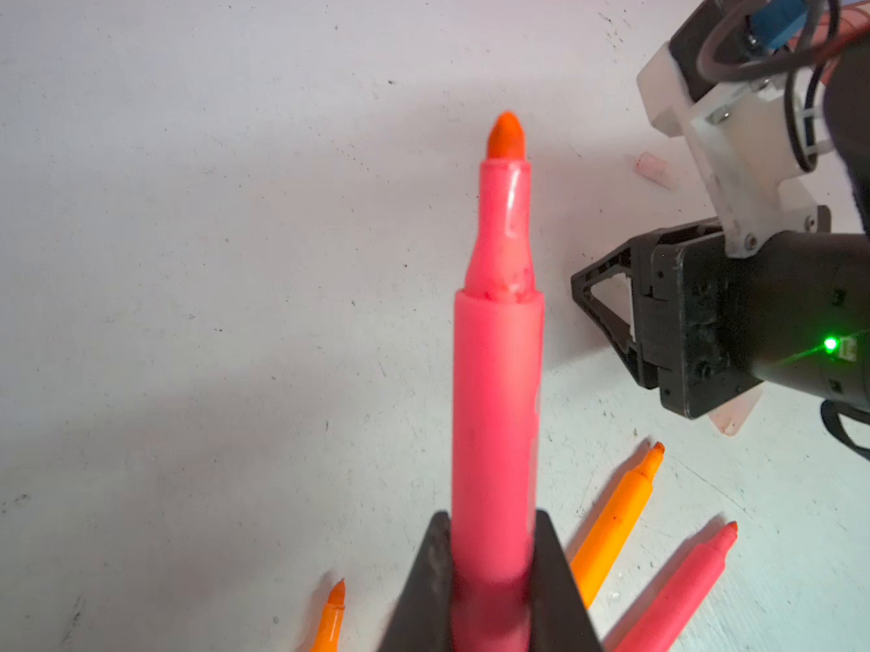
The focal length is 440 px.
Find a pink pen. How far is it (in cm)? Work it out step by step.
Position in the image: (499, 305)
Edge pixels: (453, 400), (538, 401)
Size in the image = √((538 - 453)² + (401 - 400)²) = 85 px
Actual size ≈ 1.3 cm
Depth = focal length × actual size / size in the image = 440 × 1.3 / 85 = 6.7 cm
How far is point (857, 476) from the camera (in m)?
0.279
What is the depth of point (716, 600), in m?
0.216
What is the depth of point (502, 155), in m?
0.065
